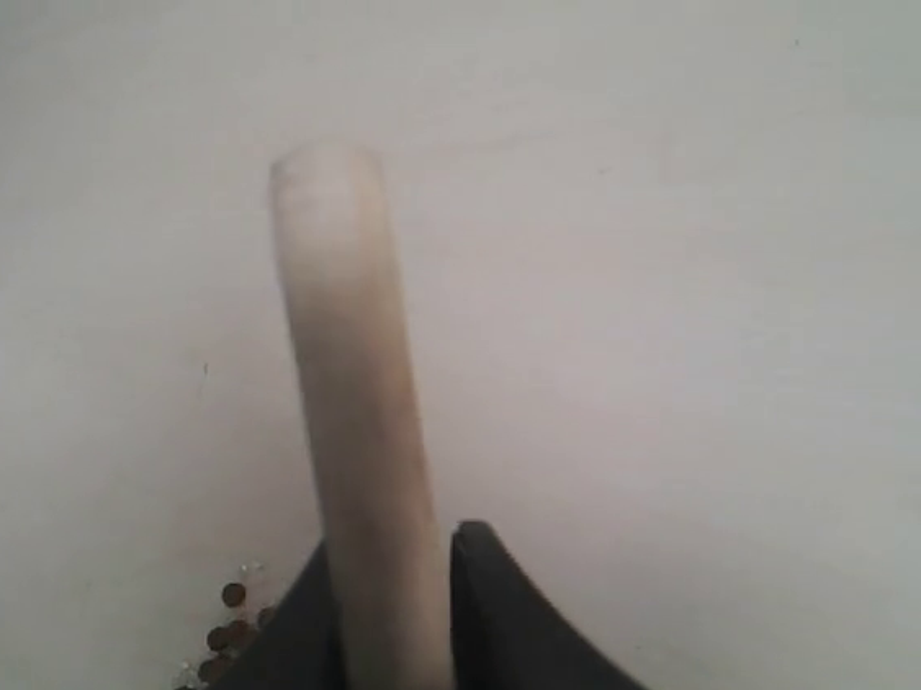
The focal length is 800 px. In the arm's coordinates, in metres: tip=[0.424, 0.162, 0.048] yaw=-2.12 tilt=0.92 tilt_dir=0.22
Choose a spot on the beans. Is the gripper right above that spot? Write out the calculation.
Beans: pixel (226, 628)
Going straight down, the gripper lands at: (627, 588)
Gap right in the image ≈ -0.139 m
Gap up in the image ≈ -0.016 m
Image right, in the arm's axes = (cos(yaw), sin(yaw)) = (cos(-2.12), sin(-2.12)) = (-0.522, -0.853)
Image up, in the arm's axes = (-sin(yaw), cos(yaw)) = (0.853, -0.522)
Move = gap right × image right + gap up × image up = -0.139 × (-0.522, -0.853) + (-0.016) × (0.853, -0.522) = (0.059, 0.127) m
New position = tip + move = (0.424, 0.162) + (0.059, 0.127) = (0.483, 0.289) m
Distance to move = √(0.059² + 0.127²) = 0.140 m
Lined up (within 0.02 m)? 0.140 ≥ 0.02, so no
